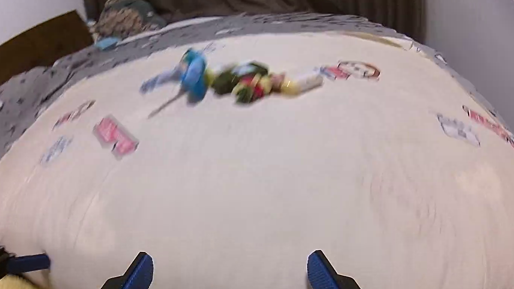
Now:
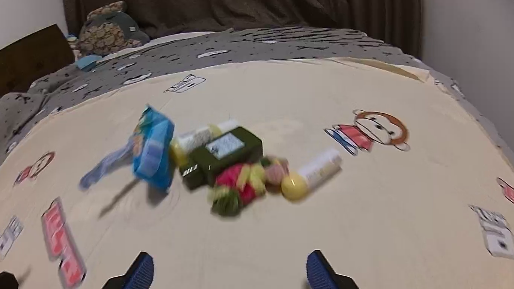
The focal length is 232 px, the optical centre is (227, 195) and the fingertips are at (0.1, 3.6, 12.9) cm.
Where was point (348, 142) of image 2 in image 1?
[331, 74]
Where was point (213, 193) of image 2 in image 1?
[236, 88]
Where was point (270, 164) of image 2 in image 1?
[273, 76]
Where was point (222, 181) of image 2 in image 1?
[242, 80]
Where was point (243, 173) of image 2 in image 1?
[255, 77]
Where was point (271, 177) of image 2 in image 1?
[273, 82]
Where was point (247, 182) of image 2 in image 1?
[258, 82]
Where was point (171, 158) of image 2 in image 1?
[205, 79]
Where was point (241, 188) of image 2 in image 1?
[254, 85]
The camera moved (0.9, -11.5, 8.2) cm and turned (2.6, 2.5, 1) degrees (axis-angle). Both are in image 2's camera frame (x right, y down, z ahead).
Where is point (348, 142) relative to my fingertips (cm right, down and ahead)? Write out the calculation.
In image 1: (331, 74)
Lens distortion: too large to triangulate
Estimated depth ~ 22.6 cm
Right of the camera ~ 13.5 cm
Down from the camera ~ -5.9 cm
From the fingertips = (right, down, depth) - fingertips = (13.5, -5.9, 22.6) - (0.1, 3.6, 12.9) = (13.4, -9.5, 9.7) cm
If I closed now, would that point be between the fingertips? no
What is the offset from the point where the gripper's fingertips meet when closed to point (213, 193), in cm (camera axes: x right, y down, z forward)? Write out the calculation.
In image 1: (236, 88)
Lens distortion: too large to triangulate
Estimated depth ~ 18.8 cm
Right of the camera = (x - centre x) * depth / focal length = (213 - 227) * 18.8 / 232 = -1.1 cm
Down from the camera = (y - centre y) * depth / focal length = (193 - 195) * 18.8 / 232 = -0.2 cm
From the fingertips = (right, down, depth) - fingertips = (-1.1, -0.2, 18.8) - (0.1, 3.6, 12.9) = (-1.2, -3.8, 5.9) cm
If I closed now, would that point be between the fingertips? no
